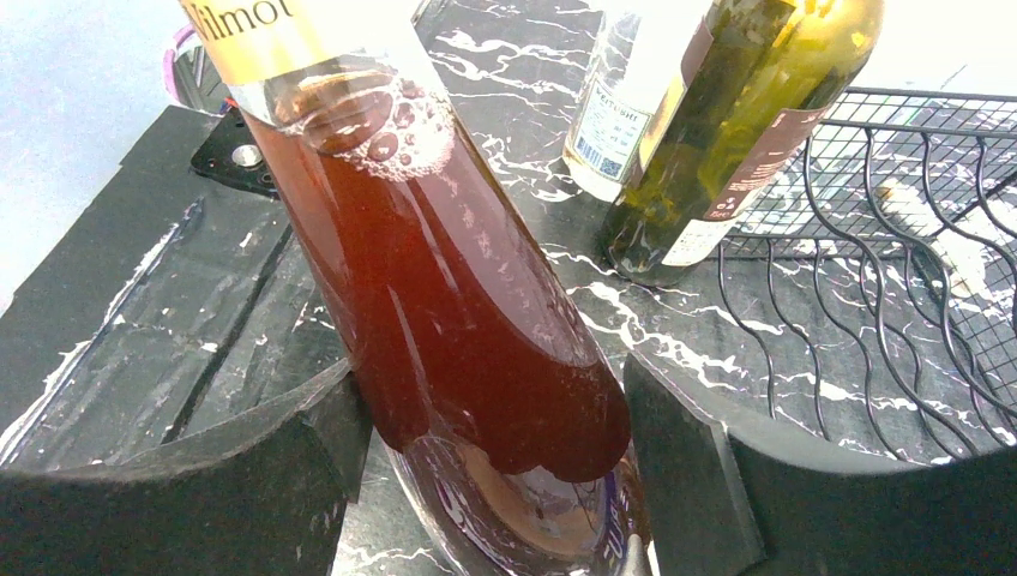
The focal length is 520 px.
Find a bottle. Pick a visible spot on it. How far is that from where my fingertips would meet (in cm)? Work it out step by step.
Where the fingertips would meet: pixel (502, 360), depth ≈ 14.9 cm
Bottle: pixel (492, 390), depth ≈ 10.6 cm
Forward = object depth - fingertip depth = 10.6 - 14.9 = -4.3 cm
Right of the fingertips ≈ -0.2 cm
Down from the fingertips ≈ 0.1 cm
Distance = √(forward² + right² + down²) = √((-4.3)² + (-0.2)² + 0.1²) = 4.3 cm
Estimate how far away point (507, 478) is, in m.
0.12
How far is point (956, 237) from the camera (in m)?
0.41
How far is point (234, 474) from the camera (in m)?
0.07
